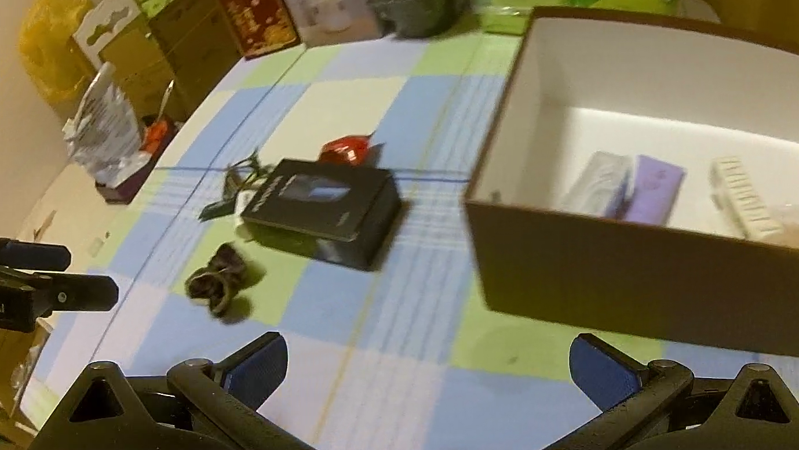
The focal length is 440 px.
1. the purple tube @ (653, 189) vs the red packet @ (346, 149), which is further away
The red packet.
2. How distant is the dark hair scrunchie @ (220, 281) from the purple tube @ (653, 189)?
Roughly 35.8 cm.
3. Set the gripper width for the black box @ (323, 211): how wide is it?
Roughly 8.6 cm.
